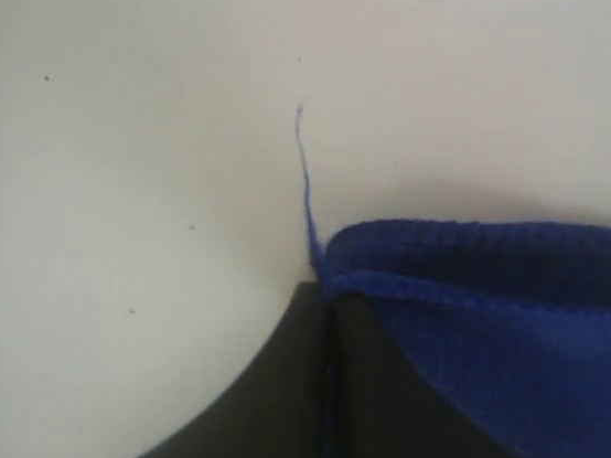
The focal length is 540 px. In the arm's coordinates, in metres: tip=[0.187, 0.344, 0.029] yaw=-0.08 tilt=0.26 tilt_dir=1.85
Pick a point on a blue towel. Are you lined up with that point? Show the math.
Blue towel: pixel (528, 327)
Going straight down, the gripper lands at: (332, 298)
Offset right in the picture ≈ 0.046 m
Offset up in the picture ≈ -0.002 m
Picture right, in the arm's axes = (cos(yaw), sin(yaw)) = (cos(-0.08), sin(-0.08)) = (0.997, -0.080)
Picture up, in the arm's axes = (-sin(yaw), cos(yaw)) = (0.080, 0.997)
Move = offset right * picture right + offset up * picture up = 0.046 * (0.997, -0.080) + (-0.002) * (0.080, 0.997) = (0.046, -0.006) m
Target = tip + move = (0.187, 0.344) + (0.046, -0.006) = (0.233, 0.338) m
Length of the move = sqrt(0.046^2 + (-0.006)^2) = 0.046 m
Lined up (within 0.02 m)? 0.046 >= 0.02, so no
